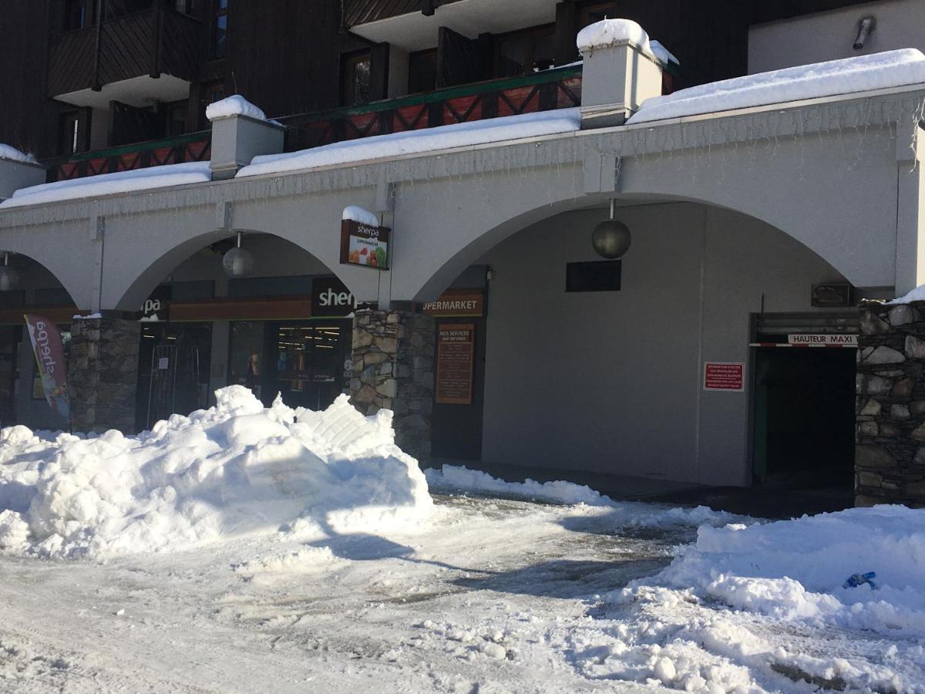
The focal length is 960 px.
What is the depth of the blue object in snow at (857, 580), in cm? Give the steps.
Edge pixels: (843, 584), (876, 584)
Physical span ≈ 20.9 cm
Span in the image = 876 - 843 = 33 px
Depth = focal length · physical span / span in the image = 960 · 20.9 / 33 = 608.0 cm
